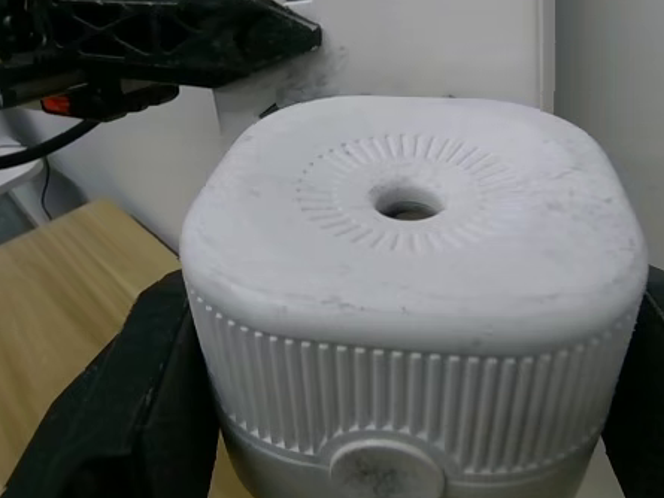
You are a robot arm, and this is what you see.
d(the spot at column 463, row 60, the white mosquito repellent heater located at column 409, row 284) (centimetres) = 8.5
camera depth of the white mosquito repellent heater located at column 409, row 284 (centimetres) = 6.1
sensor-to-spot at column 452, row 394 distance (centimetres) = 6.1
